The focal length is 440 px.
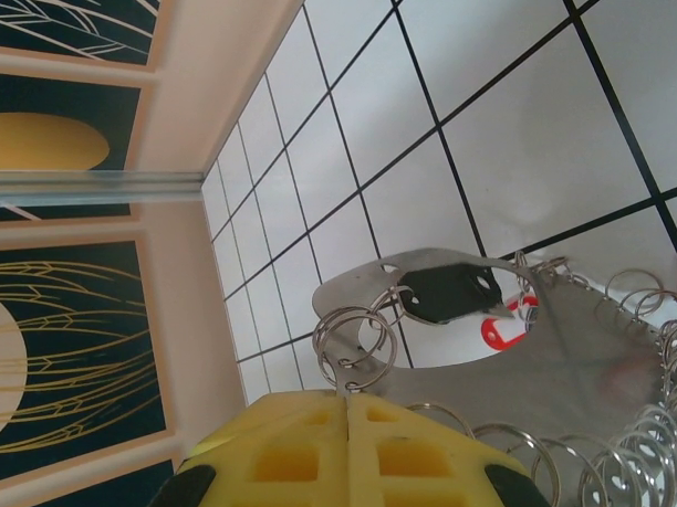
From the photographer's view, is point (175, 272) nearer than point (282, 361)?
No

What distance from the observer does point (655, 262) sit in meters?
0.20

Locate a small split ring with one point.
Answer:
(355,346)

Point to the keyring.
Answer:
(586,359)

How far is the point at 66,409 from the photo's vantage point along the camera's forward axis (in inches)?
23.84

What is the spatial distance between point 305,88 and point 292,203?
11.9cm

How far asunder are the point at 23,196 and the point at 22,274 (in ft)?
0.39

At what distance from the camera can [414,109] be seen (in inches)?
12.37

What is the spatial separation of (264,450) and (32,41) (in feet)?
1.75

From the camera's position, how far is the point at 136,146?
65.9 cm

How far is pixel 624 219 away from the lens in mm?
207

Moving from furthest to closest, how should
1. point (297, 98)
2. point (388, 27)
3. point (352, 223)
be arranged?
point (297, 98) > point (352, 223) > point (388, 27)

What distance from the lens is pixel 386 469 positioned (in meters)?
0.07

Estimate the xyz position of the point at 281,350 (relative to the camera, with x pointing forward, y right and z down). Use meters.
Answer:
(0.543, -0.071, 0.121)

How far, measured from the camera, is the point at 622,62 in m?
0.20

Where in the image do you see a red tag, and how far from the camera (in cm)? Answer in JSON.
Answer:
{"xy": [502, 329], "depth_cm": 27.0}

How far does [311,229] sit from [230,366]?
1.179ft

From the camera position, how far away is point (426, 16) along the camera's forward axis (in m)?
0.29

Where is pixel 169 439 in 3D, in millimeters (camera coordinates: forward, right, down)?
(651, -254, 280)

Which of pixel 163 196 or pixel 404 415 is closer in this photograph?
pixel 404 415
